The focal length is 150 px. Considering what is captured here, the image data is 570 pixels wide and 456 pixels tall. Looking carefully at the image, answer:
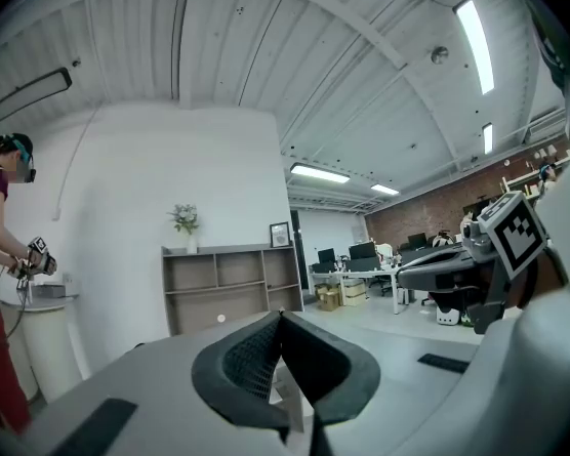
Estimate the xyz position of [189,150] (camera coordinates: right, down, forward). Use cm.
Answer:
(-76.6, -64.5, 106.7)

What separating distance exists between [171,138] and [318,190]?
3329 mm

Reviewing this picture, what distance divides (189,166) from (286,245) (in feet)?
3.170

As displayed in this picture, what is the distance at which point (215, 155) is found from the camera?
1.165 m

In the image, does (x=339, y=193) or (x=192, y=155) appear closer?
(x=192, y=155)

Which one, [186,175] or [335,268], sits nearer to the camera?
[186,175]

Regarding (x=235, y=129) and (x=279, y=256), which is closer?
(x=279, y=256)

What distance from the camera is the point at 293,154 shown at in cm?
255.5

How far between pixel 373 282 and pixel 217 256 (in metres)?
5.027

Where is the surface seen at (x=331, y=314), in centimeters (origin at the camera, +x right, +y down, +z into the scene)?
(94.0, 169.7, 274.9)

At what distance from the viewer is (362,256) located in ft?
9.360

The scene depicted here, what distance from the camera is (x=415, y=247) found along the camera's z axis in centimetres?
399.4

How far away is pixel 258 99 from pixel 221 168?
3.388 feet

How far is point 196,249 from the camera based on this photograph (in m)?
0.873

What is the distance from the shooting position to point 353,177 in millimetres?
3501

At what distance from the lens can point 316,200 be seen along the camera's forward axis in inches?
182.04

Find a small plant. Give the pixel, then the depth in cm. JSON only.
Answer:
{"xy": [186, 220], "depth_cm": 81.4}

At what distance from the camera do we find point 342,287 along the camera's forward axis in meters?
3.160
